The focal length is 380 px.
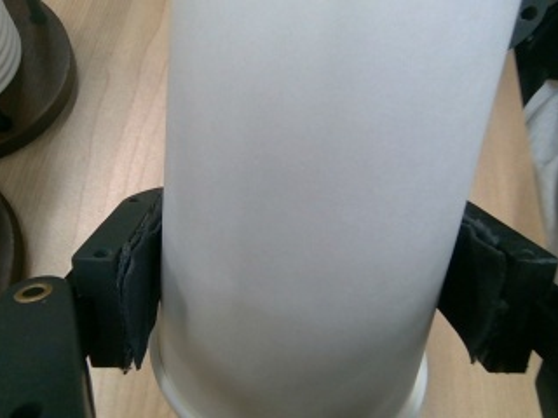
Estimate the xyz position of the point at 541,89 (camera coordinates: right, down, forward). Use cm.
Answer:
(18.6, -8.5, 28.0)

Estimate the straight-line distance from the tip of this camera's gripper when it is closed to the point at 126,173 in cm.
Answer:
10.3

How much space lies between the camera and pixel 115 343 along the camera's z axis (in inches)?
2.60

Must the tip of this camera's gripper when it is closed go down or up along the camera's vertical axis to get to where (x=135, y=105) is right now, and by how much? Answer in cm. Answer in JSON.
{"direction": "up", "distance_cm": 6.2}

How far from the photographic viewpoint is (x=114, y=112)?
189 millimetres

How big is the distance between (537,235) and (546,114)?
0.094 m

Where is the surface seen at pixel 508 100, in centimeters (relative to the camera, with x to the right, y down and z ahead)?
(15.0, -7.2, 25.8)

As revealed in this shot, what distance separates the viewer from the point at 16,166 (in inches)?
6.59

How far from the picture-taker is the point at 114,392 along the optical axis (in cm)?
14.5

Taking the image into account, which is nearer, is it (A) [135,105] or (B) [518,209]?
(A) [135,105]

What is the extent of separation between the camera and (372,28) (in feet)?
0.154

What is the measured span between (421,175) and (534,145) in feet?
0.808

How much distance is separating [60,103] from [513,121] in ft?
0.875

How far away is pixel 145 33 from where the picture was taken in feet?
0.689

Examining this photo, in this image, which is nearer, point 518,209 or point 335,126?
point 335,126

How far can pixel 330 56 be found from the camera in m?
0.048

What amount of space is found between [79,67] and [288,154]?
0.621 ft

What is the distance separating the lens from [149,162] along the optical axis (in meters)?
0.183

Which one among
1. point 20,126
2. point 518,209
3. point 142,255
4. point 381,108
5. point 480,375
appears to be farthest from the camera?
point 518,209

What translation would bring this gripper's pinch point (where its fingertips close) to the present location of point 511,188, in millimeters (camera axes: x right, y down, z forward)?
(134, -19, 116)

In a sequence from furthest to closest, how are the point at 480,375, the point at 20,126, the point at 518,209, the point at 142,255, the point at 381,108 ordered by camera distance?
the point at 518,209, the point at 480,375, the point at 20,126, the point at 142,255, the point at 381,108

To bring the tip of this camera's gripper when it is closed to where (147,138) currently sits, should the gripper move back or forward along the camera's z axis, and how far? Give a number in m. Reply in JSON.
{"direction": "forward", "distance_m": 0.074}

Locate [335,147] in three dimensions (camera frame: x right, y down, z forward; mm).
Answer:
(7, -8, 51)

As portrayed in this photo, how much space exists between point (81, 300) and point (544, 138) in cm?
28.8

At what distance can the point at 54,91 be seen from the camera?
0.174 meters

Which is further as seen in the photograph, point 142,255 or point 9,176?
point 9,176

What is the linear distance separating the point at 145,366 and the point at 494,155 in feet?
0.738
